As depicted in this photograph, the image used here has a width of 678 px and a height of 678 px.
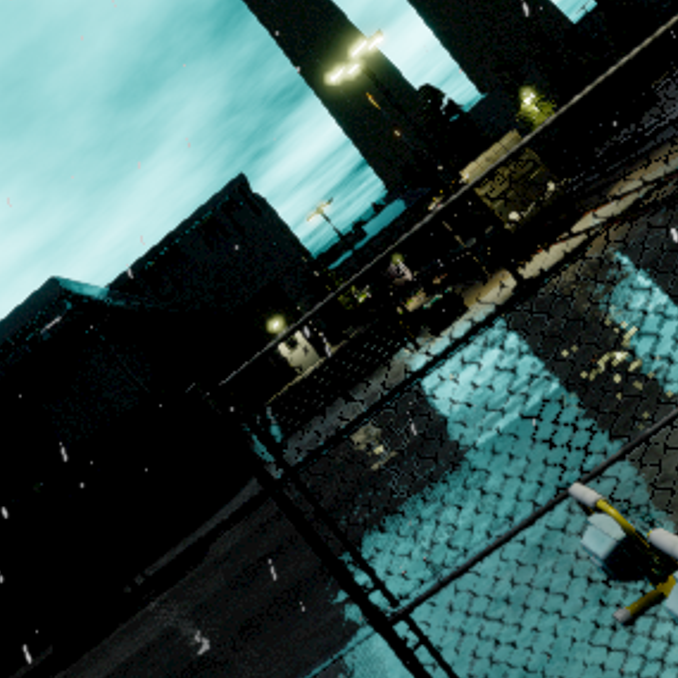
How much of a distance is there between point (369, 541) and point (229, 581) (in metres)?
5.60

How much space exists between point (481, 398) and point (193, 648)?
7.52 metres

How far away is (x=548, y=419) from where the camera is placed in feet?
39.7

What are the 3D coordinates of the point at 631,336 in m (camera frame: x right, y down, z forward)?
(4.39, 0.00, 13.14)

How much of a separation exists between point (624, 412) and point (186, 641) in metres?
9.22

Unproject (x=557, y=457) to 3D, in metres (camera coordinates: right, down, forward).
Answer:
(2.63, 1.54, 10.39)

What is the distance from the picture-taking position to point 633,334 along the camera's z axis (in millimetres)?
13172

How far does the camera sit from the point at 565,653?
586 centimetres

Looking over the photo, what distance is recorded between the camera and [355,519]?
1430 cm

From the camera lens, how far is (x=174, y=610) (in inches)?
709

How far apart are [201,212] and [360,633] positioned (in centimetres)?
5148

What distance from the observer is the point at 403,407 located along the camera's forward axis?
71.1ft

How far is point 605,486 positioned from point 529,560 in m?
1.09

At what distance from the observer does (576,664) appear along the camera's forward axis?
18.5ft

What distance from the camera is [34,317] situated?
27.2m

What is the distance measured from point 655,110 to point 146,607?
57.3 metres

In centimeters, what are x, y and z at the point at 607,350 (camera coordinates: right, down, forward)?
(410, 23, 1330)

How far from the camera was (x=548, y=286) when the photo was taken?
76.5 feet
